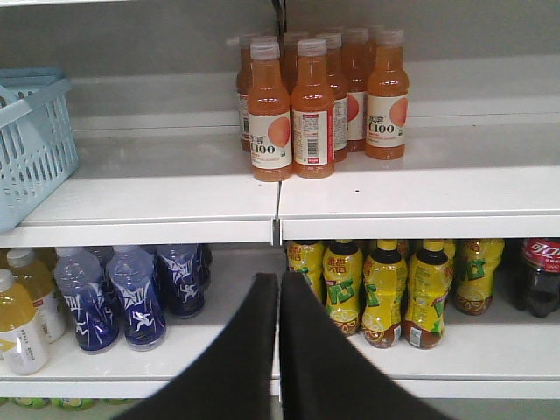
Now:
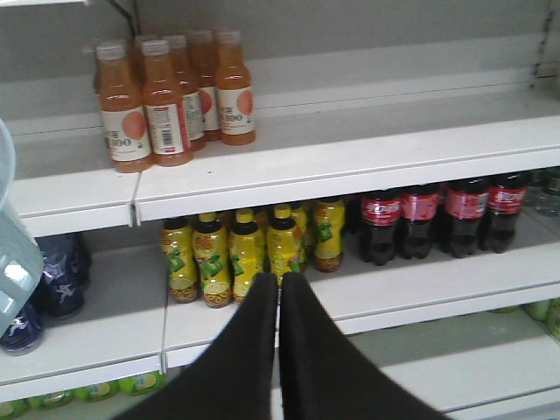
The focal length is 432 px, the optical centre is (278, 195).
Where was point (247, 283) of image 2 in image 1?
[380, 319]
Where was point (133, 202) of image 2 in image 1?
[276, 218]
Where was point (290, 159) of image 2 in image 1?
[452, 184]
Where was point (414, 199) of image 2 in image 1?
out of view
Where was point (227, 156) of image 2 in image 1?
[374, 171]
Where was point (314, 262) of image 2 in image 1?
[455, 301]
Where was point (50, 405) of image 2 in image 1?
hidden
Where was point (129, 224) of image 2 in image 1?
[271, 241]
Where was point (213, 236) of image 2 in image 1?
[348, 259]
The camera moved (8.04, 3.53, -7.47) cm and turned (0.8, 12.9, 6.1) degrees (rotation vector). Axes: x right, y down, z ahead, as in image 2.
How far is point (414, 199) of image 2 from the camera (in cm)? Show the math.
Same point in image 1: out of view, so can't triangulate
Depth by eye ≈ 88.7 cm
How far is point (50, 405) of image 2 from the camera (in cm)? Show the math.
Same point in image 1: hidden, so can't triangulate
Depth by eye ≈ 95.3 cm
